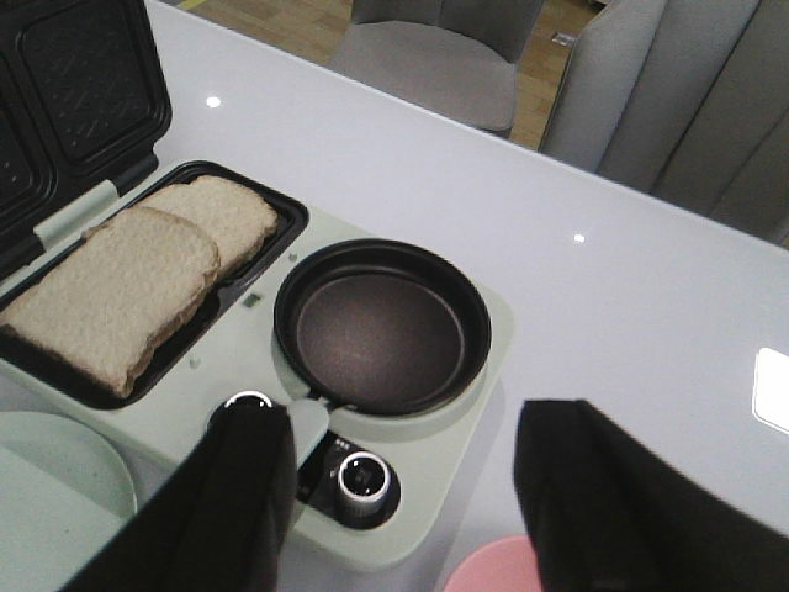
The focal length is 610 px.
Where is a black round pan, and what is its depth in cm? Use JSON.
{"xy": [382, 326], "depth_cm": 47.7}
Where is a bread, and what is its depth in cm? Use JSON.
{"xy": [100, 313], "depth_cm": 41.6}
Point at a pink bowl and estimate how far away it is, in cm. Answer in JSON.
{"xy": [502, 566], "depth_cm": 38.4}
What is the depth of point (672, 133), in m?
1.124
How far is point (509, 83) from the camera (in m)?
1.479
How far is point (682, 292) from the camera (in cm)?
64.2
